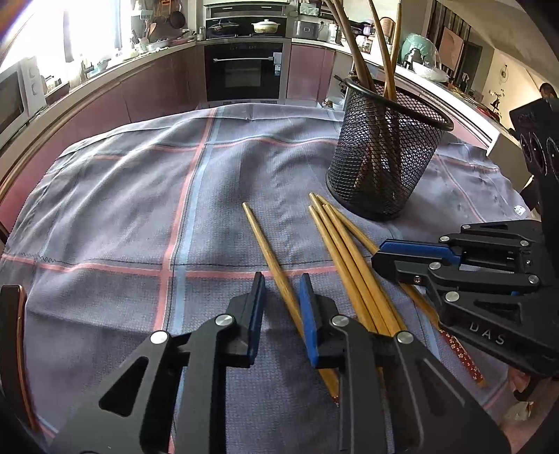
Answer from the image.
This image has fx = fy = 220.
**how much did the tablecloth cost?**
i can't tell its price from the photo.

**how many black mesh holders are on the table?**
just one

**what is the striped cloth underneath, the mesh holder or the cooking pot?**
the mesh holder

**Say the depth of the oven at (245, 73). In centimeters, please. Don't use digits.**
one hundred seventy-two centimetres

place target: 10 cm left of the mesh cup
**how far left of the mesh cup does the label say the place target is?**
10 cm

